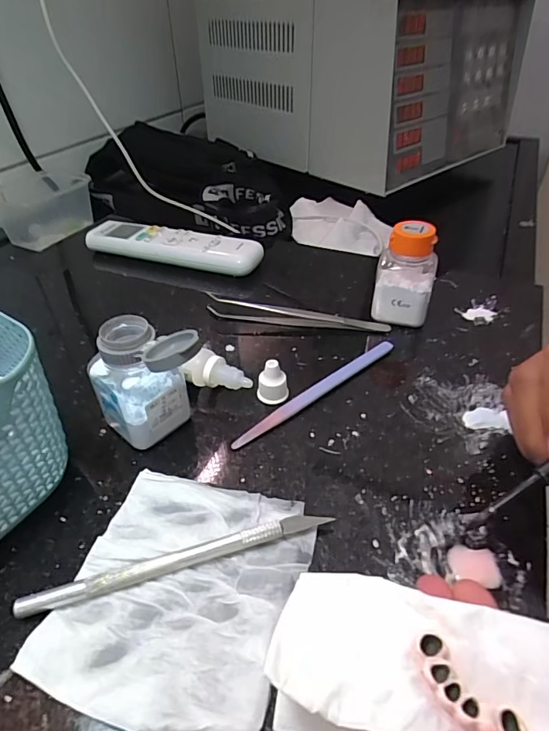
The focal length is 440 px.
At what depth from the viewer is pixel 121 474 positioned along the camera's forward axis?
0.242 meters

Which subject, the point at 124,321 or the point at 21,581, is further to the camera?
the point at 124,321

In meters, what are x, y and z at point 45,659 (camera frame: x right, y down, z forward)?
(-0.088, 0.113, 0.169)

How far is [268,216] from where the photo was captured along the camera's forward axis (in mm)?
529

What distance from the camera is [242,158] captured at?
60.0cm

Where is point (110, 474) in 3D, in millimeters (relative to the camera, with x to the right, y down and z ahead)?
(-91, 60, 243)

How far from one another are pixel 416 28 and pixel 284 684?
625mm

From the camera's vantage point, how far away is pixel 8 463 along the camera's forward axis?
0.630 ft

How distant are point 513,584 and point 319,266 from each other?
0.305m

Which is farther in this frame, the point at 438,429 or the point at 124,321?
the point at 438,429

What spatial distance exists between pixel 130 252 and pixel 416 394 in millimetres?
303

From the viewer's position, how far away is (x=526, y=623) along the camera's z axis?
139mm

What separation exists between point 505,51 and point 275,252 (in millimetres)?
511

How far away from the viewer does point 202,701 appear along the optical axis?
0.535ft

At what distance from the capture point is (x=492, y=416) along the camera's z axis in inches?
10.49

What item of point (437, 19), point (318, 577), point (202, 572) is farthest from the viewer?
point (437, 19)

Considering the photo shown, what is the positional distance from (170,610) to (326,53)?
601 millimetres

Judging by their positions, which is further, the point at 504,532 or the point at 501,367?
the point at 501,367

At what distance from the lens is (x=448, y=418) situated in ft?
0.883

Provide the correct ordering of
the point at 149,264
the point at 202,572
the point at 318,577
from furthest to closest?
the point at 149,264 → the point at 202,572 → the point at 318,577

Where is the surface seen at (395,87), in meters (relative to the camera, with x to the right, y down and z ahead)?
(0.139, -0.319, 0.505)

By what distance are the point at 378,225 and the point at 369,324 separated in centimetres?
23.9

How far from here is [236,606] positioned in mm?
188
